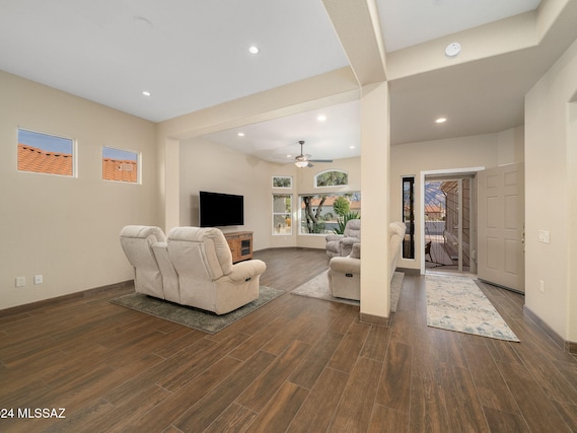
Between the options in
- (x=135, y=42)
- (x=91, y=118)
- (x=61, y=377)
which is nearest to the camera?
(x=61, y=377)

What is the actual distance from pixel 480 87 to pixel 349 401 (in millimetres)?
3672

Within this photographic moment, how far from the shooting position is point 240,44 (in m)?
2.46

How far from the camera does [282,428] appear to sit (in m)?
1.33

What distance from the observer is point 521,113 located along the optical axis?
3286 millimetres

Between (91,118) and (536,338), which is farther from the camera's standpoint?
(91,118)

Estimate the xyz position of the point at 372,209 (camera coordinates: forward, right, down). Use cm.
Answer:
(252, 99, -8)

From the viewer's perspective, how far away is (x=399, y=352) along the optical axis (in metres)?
2.02

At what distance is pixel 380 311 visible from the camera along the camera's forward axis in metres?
2.51

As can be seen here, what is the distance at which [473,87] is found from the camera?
2638 millimetres

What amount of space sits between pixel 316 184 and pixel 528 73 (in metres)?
5.78

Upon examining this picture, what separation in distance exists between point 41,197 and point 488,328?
6062 mm

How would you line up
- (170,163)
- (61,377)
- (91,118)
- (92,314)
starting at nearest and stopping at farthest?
(61,377) → (92,314) → (91,118) → (170,163)

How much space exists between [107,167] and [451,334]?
5.63 metres

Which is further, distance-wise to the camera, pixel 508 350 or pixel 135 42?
pixel 135 42

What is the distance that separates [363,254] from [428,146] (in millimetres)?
3616

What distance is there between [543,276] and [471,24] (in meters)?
2.77

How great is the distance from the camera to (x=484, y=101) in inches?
118

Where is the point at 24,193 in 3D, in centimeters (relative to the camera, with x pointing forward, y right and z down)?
(328, -357, -32)

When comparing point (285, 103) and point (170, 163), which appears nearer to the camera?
point (285, 103)

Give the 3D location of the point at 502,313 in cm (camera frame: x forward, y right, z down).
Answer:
(272, 280, 127)

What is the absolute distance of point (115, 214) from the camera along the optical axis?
4.15 m

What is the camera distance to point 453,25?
2.06m
